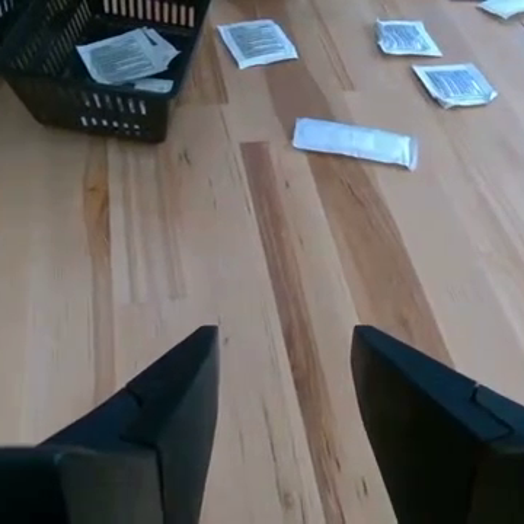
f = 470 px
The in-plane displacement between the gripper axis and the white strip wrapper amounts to 0.063m right and 0.019m up.
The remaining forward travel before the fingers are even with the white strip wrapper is 0.249m.
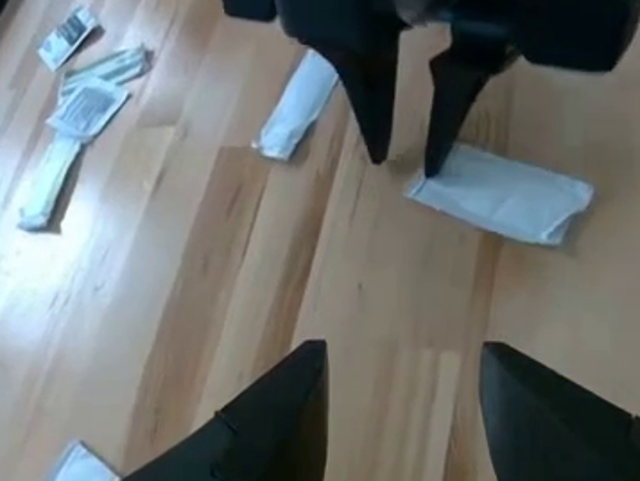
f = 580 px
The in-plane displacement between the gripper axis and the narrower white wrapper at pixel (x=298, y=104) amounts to 0.049m left and 0.029m up.
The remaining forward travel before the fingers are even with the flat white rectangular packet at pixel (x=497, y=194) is 0.193m.
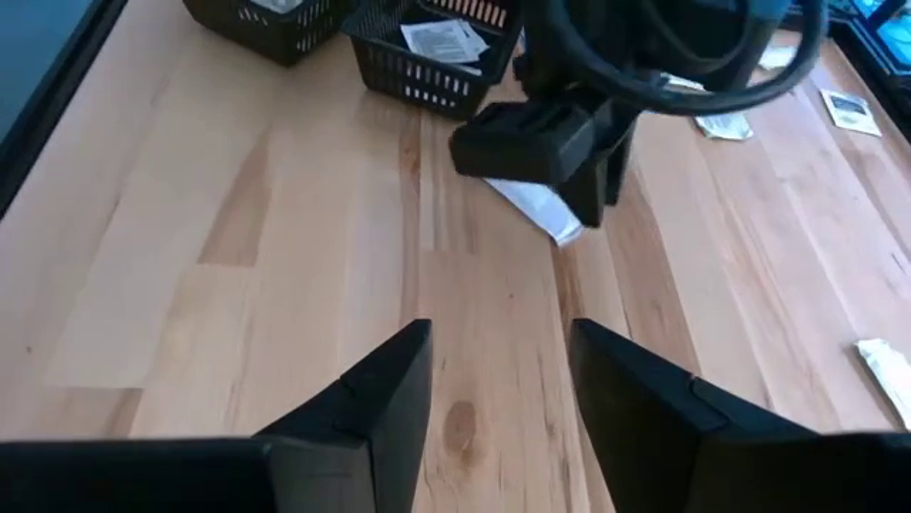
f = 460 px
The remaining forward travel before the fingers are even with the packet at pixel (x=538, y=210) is 0.218m.
